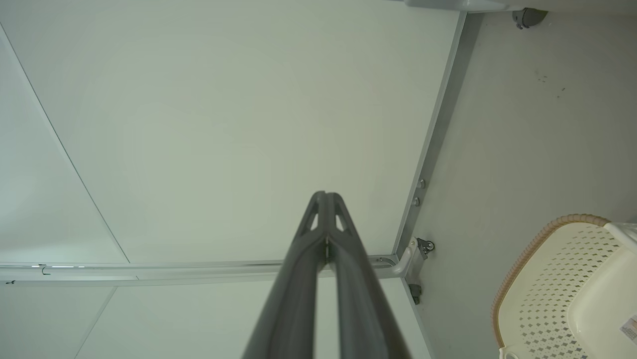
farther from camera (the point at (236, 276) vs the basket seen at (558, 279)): The point at (236, 276).
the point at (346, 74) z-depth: 68.1 cm.
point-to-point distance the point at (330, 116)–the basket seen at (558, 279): 62.0 cm.
